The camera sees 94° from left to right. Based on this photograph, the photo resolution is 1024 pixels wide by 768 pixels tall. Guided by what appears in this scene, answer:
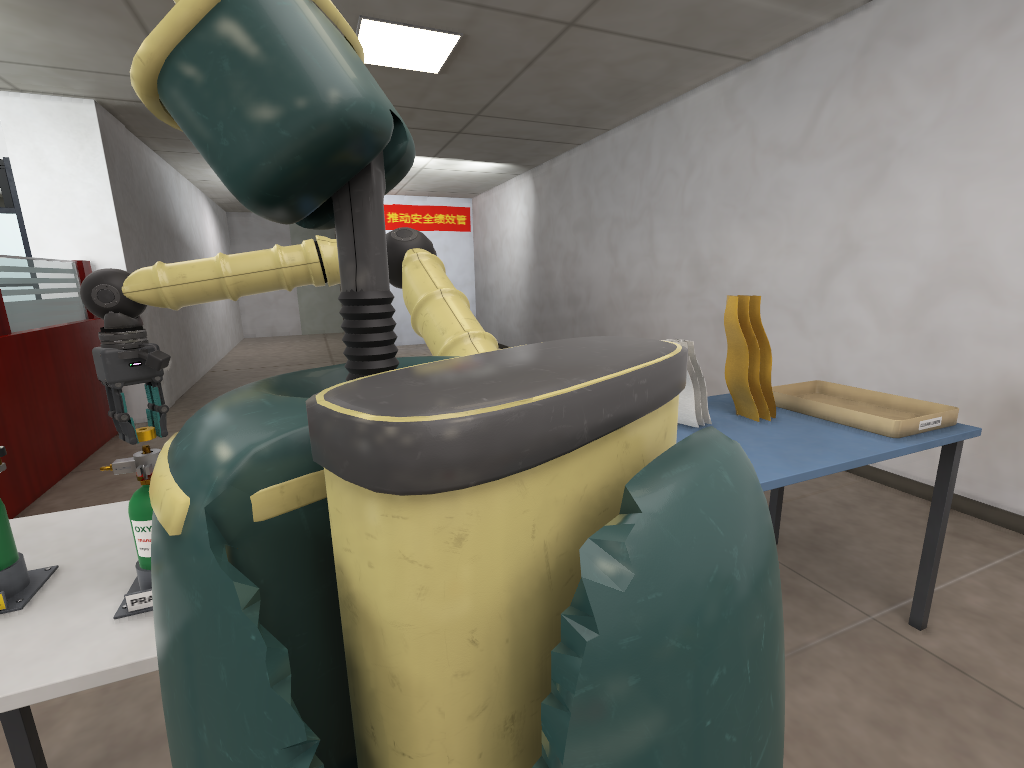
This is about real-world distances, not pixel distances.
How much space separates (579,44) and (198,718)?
3885 millimetres

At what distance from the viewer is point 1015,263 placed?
2304 mm

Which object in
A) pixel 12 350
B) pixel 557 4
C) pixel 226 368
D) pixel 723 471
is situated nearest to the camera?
pixel 723 471

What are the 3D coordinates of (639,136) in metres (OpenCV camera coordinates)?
(1.252, -2.431, 4.696)

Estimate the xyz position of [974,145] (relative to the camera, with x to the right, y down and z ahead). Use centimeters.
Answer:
(231.9, -119.6, 239.8)

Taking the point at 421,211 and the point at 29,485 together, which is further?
the point at 421,211

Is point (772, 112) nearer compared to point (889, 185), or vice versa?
point (889, 185)

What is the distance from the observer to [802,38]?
313.3 centimetres

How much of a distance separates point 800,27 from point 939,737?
3719mm

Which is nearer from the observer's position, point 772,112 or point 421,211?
point 772,112

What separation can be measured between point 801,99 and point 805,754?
143.06 inches

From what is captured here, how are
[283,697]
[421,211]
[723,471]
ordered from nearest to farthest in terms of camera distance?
[283,697] < [723,471] < [421,211]

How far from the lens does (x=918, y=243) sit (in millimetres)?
2658

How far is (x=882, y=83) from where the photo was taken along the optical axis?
2.739m

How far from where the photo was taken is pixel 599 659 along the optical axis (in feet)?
0.555

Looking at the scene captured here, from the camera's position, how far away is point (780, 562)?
2.183 m

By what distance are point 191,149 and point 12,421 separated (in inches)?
160.52

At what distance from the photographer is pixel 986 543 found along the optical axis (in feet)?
7.547

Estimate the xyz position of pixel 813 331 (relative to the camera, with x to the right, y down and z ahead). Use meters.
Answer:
(2.061, -0.359, 3.268)

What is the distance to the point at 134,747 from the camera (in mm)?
1373

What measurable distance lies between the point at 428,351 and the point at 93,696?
7246 mm

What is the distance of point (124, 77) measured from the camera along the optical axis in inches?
140.55

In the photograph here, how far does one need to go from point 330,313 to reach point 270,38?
12360 millimetres
